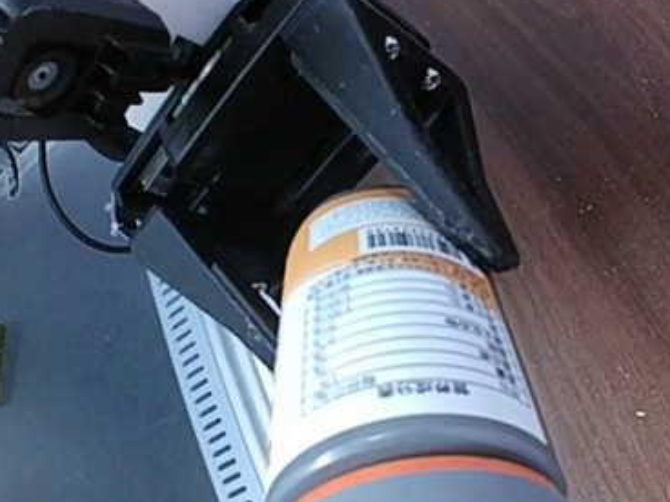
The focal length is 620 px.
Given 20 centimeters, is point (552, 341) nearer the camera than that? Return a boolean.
False

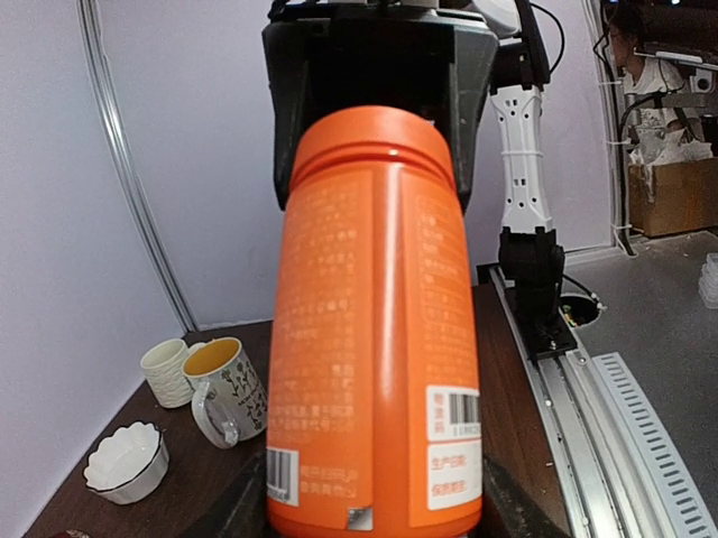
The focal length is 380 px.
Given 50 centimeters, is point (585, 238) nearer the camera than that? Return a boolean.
False

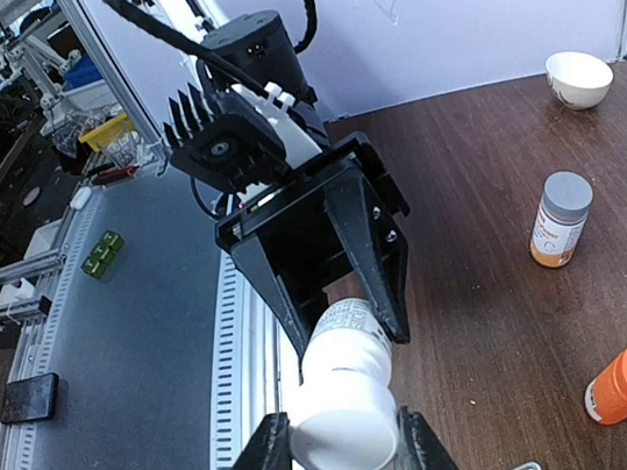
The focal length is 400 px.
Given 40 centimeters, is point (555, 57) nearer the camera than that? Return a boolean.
False

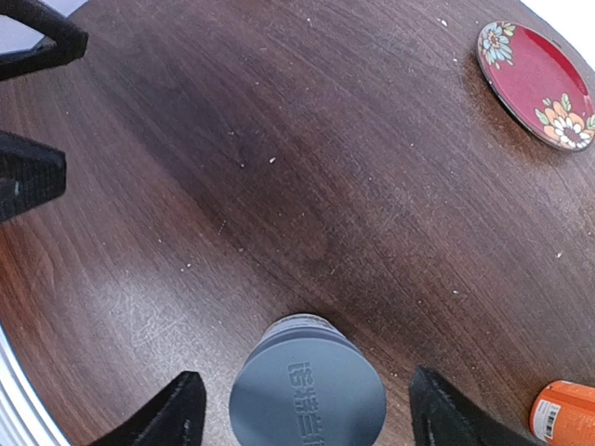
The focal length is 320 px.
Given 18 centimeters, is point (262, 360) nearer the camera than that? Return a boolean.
True

